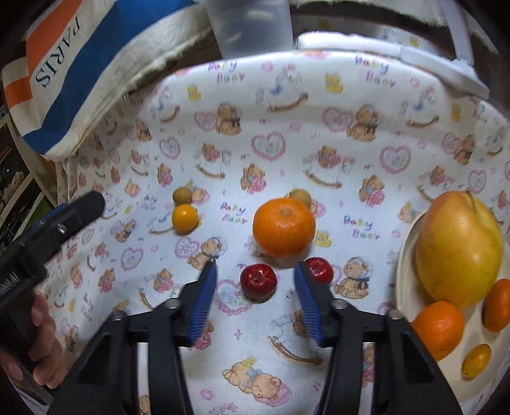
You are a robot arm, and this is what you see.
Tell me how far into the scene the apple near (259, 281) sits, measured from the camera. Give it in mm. Its depth is about 133 mm.
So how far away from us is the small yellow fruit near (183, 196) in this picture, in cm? That's 21.5 cm.
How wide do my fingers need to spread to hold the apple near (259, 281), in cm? Best guess: 2.7 cm.
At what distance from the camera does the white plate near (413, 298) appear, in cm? 10.6 cm from the camera.
